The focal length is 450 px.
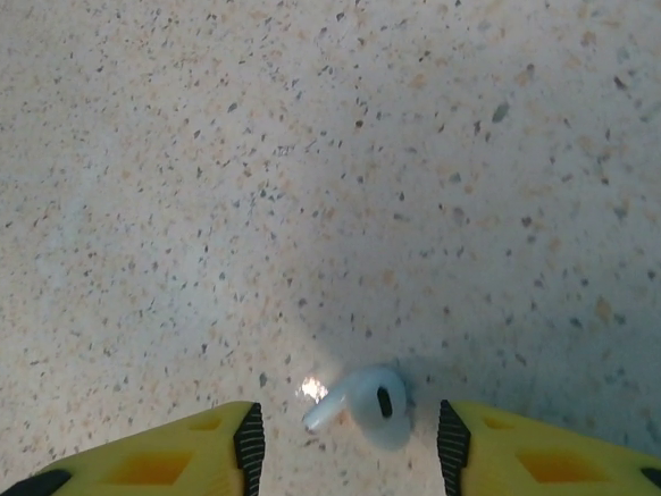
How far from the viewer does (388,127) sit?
13.1cm

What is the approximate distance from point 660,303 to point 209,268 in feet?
0.435

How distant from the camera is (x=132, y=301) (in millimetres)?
180

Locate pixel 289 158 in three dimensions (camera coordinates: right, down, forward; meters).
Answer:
(-0.014, -0.030, 0.148)

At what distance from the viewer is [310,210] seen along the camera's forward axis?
141 millimetres

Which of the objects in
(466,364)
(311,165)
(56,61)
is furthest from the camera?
(56,61)

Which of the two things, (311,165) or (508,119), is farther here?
(311,165)

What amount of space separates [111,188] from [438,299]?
0.499ft

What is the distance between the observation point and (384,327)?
0.405 ft

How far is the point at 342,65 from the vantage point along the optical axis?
0.465 ft

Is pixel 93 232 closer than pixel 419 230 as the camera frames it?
No

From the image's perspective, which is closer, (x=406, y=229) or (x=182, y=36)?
(x=406, y=229)

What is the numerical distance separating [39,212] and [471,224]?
0.698 feet

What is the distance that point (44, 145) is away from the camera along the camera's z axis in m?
0.230

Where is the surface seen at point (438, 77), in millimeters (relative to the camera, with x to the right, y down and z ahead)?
(30, -48, 125)

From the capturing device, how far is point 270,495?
13.5cm

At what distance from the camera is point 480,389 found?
108 mm

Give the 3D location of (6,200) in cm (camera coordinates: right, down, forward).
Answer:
(-17.5, -2.6, 24.4)

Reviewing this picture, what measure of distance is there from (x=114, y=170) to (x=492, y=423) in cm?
18.3

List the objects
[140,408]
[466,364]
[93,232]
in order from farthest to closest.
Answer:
[93,232]
[140,408]
[466,364]

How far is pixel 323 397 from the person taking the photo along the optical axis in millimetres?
130

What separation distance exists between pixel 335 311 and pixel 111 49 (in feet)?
0.556

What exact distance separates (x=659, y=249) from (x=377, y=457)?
86 millimetres
